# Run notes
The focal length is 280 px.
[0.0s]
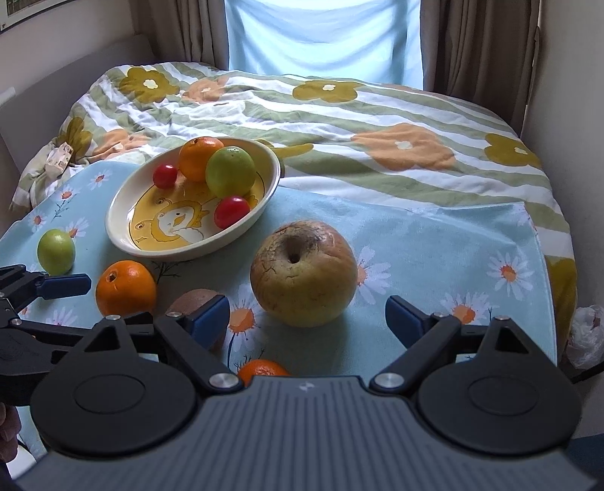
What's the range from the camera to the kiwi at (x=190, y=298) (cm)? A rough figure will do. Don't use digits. Eighteen centimetres
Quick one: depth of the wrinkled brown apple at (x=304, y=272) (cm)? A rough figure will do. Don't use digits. Sixteen centimetres
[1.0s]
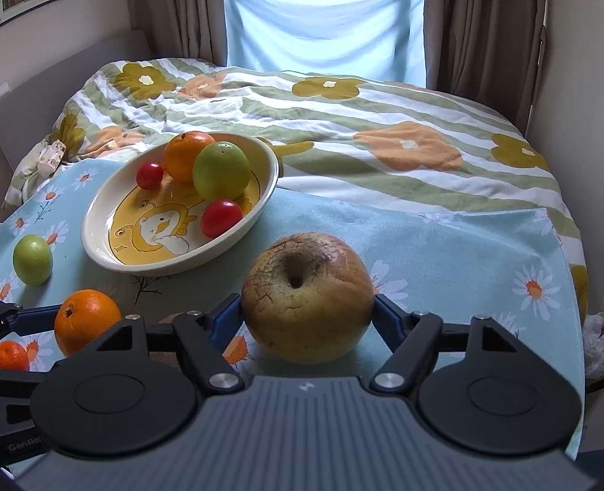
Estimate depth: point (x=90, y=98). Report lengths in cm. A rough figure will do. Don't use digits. Eighty-six centimetres
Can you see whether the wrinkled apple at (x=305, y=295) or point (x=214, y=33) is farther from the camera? Point (x=214, y=33)
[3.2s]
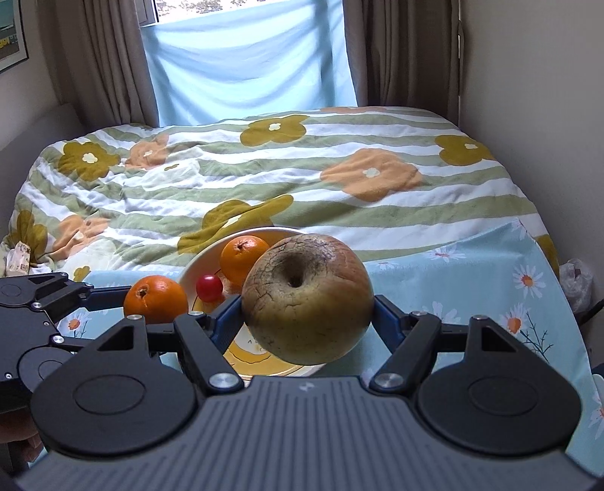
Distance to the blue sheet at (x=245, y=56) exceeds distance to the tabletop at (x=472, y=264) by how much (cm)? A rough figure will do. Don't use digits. Ninety-four centimetres
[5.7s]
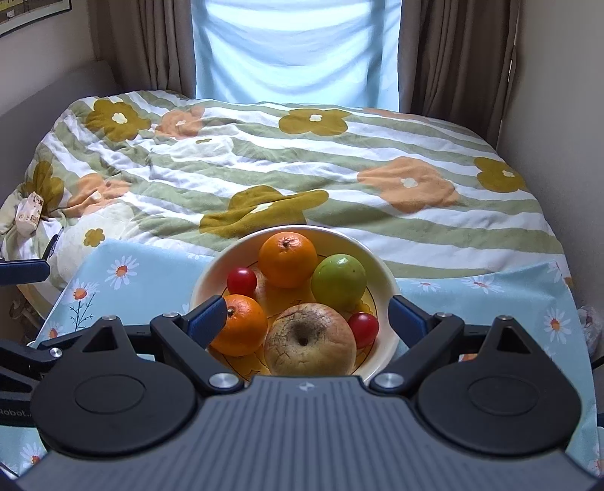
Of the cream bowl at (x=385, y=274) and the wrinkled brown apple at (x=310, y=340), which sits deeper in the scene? The cream bowl
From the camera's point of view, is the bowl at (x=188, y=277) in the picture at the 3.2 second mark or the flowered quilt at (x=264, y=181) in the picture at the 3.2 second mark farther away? The flowered quilt
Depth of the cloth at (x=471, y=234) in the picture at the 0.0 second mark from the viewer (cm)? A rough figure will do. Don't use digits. Twenty-five centimetres
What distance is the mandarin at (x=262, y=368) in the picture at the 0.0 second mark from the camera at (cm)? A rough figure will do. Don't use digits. Fifteen centimetres
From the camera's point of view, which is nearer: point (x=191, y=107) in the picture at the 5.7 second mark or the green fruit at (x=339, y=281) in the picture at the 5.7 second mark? The green fruit at (x=339, y=281) in the picture at the 5.7 second mark
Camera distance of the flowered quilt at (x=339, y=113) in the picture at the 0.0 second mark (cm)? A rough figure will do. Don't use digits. Eighty-six centimetres
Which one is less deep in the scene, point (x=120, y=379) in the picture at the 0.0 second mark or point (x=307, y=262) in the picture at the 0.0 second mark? Point (x=120, y=379) in the picture at the 0.0 second mark
